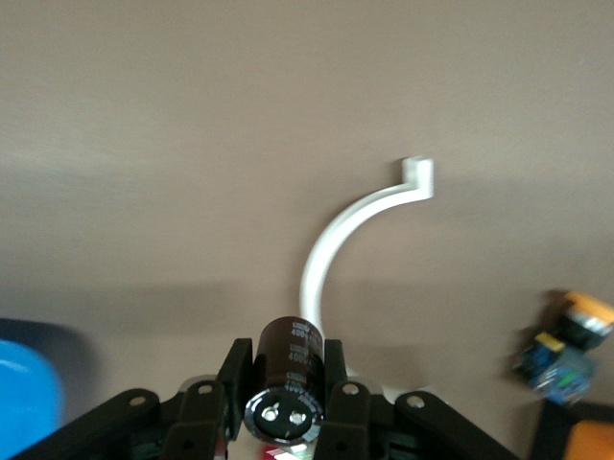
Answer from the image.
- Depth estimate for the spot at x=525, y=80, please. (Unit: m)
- 0.258 m, roughly.
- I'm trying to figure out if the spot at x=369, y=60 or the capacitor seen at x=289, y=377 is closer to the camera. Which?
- The capacitor seen at x=289, y=377 is closest.
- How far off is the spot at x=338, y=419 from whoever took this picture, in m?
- Depth: 0.097 m.
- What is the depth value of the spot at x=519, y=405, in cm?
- I'd estimate 29.6 cm.
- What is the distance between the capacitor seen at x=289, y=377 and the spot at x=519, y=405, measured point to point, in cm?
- About 26.2 cm, straight-line.
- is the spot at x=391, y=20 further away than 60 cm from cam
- Nope.
